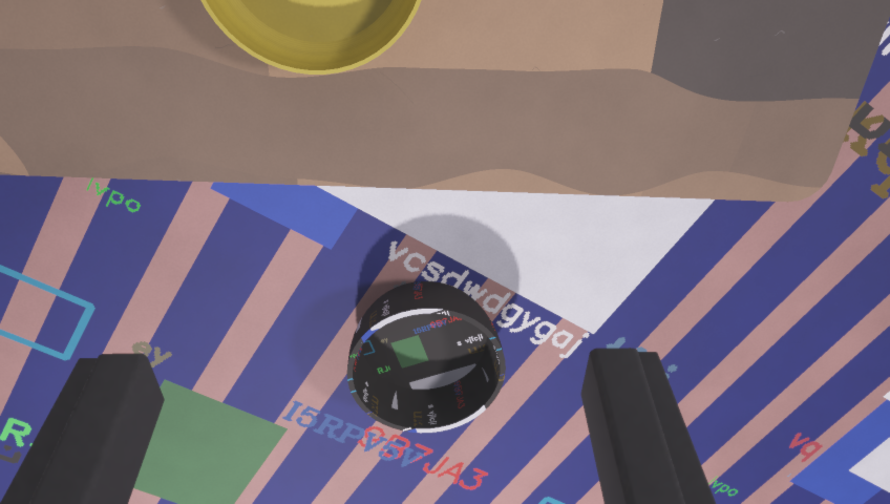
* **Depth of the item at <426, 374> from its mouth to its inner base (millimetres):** 22 mm
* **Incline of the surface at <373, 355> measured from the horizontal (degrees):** 0 degrees
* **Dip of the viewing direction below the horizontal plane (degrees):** 60 degrees
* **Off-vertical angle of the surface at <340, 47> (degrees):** 38 degrees
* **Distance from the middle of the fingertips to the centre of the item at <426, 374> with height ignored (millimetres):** 104 mm
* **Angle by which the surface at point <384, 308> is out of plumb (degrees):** 4 degrees
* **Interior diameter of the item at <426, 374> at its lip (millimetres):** 59 mm
